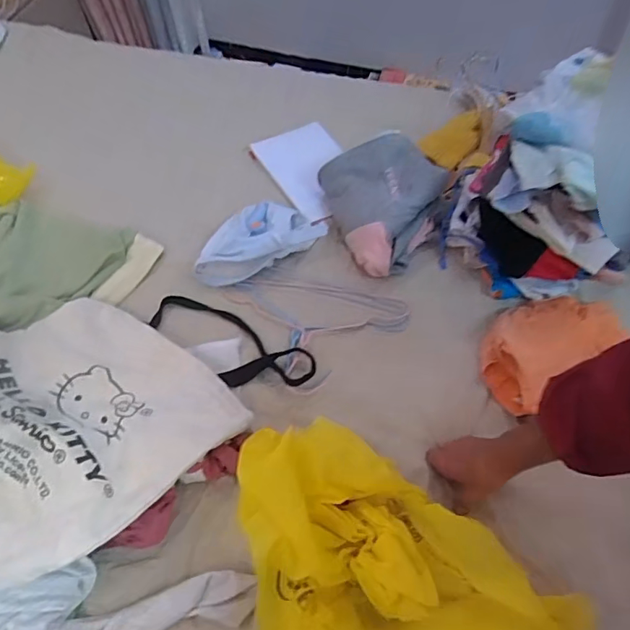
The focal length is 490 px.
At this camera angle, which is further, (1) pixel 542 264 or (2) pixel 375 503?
(1) pixel 542 264

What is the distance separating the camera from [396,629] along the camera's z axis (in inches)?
19.98

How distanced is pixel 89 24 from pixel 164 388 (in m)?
1.629

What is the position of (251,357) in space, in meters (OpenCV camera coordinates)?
(-0.089, 0.060, 0.685)

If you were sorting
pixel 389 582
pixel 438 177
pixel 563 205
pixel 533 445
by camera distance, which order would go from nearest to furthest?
pixel 389 582
pixel 533 445
pixel 563 205
pixel 438 177

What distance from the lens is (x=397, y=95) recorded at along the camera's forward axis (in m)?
1.257

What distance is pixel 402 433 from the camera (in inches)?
25.41

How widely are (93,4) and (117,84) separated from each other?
0.622m

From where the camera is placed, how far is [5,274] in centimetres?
67.4

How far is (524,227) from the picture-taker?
25.64 inches

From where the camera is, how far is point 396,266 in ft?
2.495

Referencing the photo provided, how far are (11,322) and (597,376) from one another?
0.673 meters

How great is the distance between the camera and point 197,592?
21.20 inches

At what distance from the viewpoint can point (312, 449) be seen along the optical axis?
510 mm

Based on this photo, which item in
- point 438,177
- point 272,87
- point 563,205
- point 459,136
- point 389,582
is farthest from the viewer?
point 272,87

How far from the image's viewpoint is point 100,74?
4.070ft

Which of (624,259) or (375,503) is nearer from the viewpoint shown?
(375,503)

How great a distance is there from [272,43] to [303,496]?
2.133 metres

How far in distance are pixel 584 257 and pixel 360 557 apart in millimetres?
444

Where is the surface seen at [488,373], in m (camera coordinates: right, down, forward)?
(0.236, 0.080, 0.674)

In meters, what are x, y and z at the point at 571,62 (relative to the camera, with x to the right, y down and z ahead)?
(0.336, -0.332, 0.650)

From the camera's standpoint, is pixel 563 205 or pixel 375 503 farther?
pixel 563 205

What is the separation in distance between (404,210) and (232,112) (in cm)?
76.4
